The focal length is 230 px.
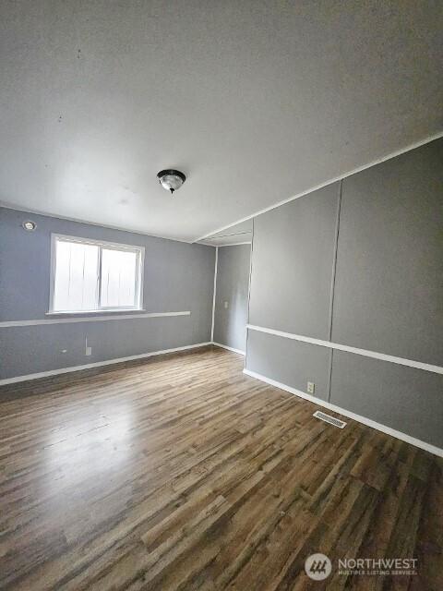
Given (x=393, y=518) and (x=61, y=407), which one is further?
(x=61, y=407)

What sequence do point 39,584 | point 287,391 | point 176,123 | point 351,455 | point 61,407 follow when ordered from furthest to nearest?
point 287,391
point 61,407
point 351,455
point 176,123
point 39,584

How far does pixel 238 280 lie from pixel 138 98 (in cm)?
385

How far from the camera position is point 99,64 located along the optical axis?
1.25 metres

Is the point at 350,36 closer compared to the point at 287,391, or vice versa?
the point at 350,36

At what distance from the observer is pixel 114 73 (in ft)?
4.30

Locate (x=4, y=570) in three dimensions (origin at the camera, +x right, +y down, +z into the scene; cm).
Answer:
(-106, 133, 110)

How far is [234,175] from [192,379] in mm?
2839

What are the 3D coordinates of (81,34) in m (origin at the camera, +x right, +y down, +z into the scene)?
(-0.69, -1.28, 1.12)

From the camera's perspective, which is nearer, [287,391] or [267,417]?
[267,417]

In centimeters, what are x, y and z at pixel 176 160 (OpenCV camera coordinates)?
(-42, -126, 212)

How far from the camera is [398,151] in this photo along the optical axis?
2305 mm

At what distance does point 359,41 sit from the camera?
1.26m

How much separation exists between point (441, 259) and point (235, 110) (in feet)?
7.30

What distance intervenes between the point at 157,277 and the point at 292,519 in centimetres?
395

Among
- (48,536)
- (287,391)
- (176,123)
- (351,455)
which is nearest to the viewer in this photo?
(48,536)

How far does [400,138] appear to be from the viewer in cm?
212

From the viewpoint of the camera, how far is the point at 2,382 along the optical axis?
2963 millimetres

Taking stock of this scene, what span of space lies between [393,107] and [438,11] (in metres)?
0.65

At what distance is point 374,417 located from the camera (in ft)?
8.07

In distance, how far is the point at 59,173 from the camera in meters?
2.25

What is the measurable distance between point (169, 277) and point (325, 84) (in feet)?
12.4

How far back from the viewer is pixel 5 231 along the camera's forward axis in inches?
115
